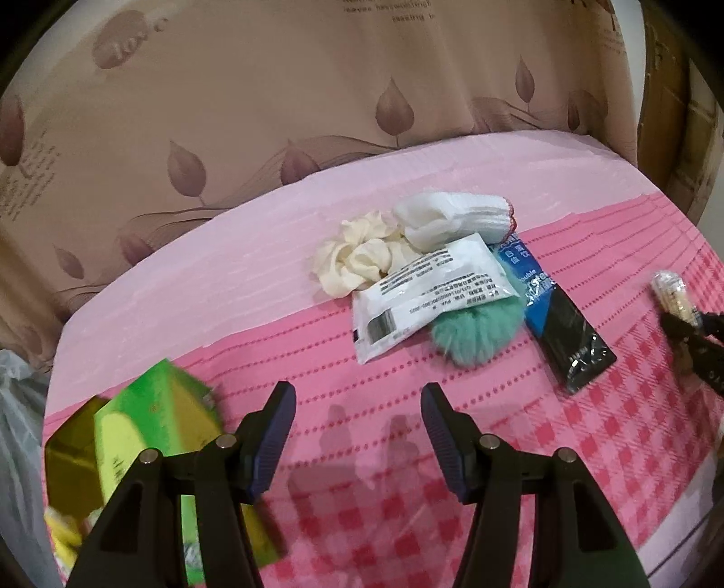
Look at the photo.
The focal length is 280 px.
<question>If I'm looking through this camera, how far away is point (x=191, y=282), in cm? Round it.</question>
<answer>27</answer>
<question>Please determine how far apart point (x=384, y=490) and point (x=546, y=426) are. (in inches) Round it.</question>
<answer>4</answer>
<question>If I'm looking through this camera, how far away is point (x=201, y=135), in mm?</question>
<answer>248</answer>
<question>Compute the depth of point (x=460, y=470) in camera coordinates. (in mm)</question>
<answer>66</answer>
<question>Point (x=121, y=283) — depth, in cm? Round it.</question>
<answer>32</answer>
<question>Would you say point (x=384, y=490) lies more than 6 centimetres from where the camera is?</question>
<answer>Yep.</answer>
